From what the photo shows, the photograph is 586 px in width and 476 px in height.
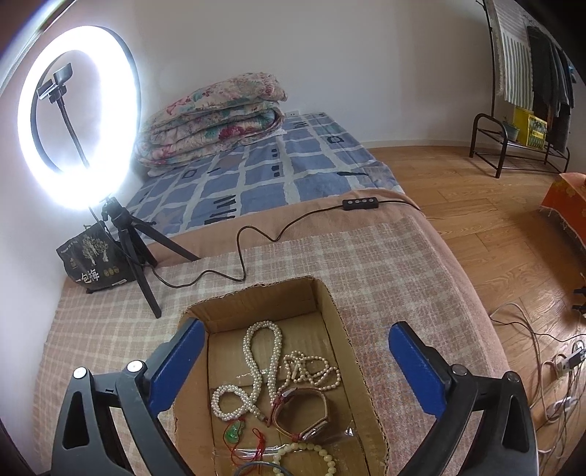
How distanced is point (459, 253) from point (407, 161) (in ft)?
2.617

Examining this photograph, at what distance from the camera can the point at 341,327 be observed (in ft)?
0.643

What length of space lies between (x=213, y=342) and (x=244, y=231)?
8.85 inches

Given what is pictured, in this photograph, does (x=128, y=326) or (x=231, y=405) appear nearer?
(x=231, y=405)

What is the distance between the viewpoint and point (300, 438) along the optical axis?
15.3cm

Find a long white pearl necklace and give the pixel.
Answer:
(252,365)

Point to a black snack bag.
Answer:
[95,260]

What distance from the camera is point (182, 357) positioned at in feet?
0.264

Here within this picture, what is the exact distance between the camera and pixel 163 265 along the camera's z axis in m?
0.404

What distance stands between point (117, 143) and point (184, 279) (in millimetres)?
912

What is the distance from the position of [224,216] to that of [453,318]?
19.25 inches

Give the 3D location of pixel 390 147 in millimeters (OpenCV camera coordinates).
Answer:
(689, -770, 1391)

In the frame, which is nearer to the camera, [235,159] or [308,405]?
[308,405]

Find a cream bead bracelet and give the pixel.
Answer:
(308, 454)

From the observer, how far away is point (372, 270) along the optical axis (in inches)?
12.04

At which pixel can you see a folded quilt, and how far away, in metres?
[212, 117], 0.784 metres

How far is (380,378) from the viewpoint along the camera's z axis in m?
0.202

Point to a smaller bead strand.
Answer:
(315, 369)

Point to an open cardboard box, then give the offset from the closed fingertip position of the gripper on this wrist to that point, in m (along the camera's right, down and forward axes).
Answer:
[329,303], offset (0.034, 0.014, 0.095)

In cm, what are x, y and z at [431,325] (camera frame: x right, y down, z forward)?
(16.4, 8.5, 22.5)

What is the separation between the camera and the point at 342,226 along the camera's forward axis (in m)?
0.382

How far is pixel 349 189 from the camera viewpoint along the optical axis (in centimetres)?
48.7

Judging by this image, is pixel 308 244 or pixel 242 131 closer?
pixel 308 244
